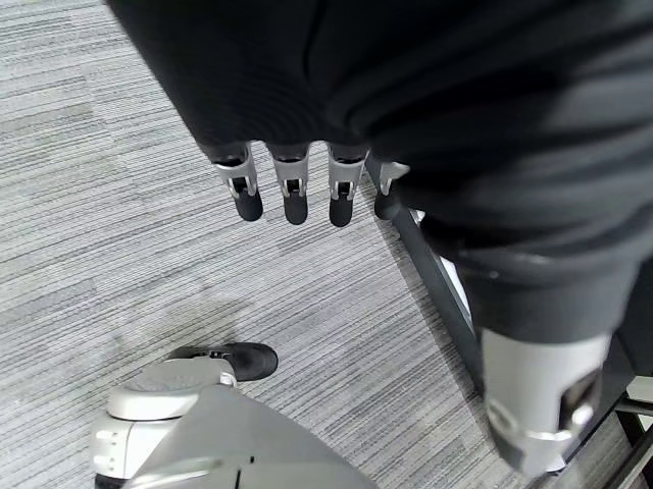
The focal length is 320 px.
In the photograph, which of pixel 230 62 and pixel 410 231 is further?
pixel 410 231

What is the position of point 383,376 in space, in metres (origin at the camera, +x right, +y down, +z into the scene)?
(0.108, 0.241, 0.674)

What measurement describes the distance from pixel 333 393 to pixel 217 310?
0.279 m

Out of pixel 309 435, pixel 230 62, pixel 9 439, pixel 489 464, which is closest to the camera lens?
pixel 230 62

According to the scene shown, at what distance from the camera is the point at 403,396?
26.78 inches

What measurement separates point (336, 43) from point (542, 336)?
0.222ft

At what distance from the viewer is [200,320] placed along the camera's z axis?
584mm

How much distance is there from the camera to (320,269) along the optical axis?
670 millimetres

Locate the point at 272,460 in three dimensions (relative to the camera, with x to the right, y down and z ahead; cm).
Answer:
(-3.0, 10.0, 16.1)

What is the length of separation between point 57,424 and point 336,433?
0.462m

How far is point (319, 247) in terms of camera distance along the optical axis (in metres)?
0.677

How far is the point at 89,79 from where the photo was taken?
0.597 m

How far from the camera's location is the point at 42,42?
583 millimetres

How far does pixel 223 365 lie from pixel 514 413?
1.134 ft

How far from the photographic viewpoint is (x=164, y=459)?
17.3 centimetres

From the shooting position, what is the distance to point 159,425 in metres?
0.256

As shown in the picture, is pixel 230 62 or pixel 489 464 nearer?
pixel 230 62

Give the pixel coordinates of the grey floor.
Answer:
[101,223]
